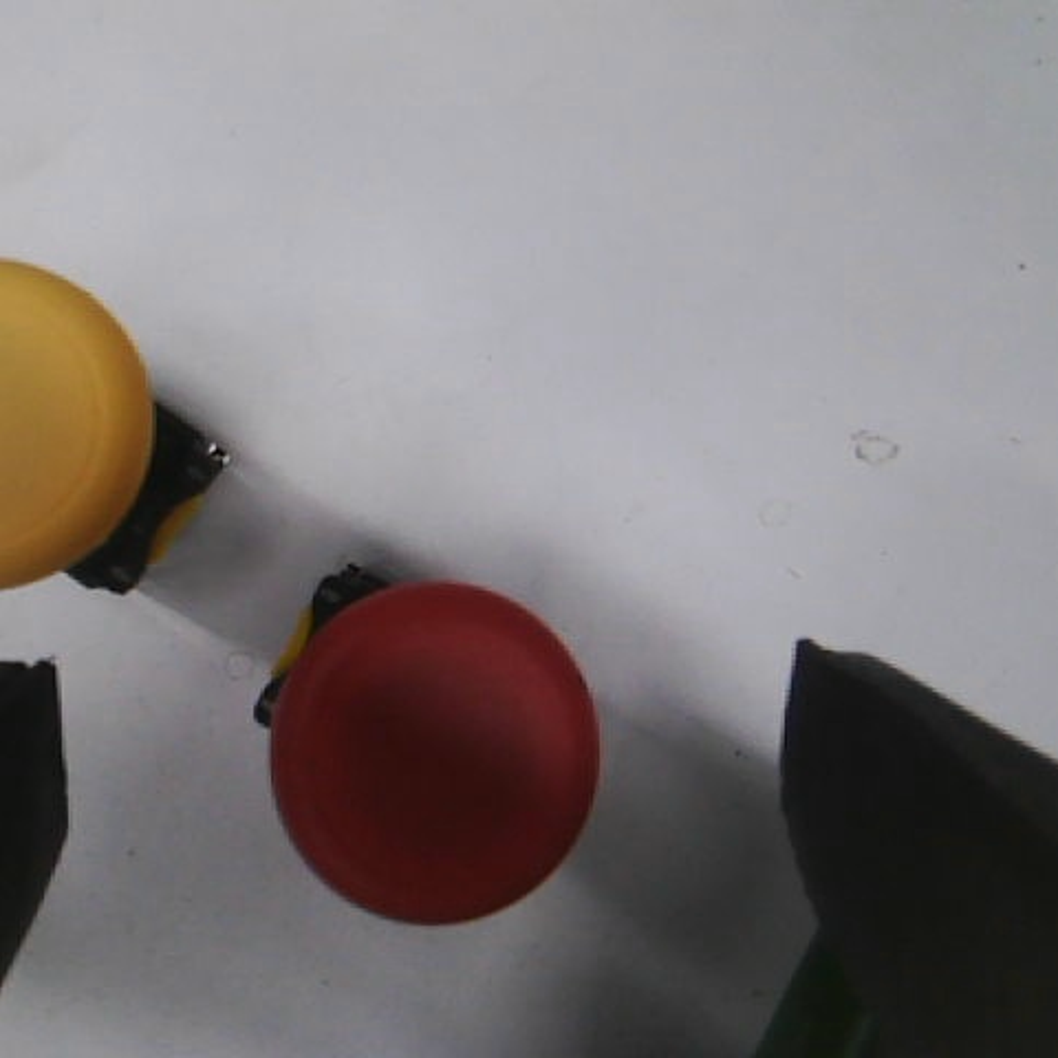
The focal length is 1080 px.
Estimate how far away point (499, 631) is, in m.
0.13
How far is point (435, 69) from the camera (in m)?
0.21
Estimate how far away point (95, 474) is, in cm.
12.4
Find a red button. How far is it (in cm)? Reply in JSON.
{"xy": [433, 748], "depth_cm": 12.4}
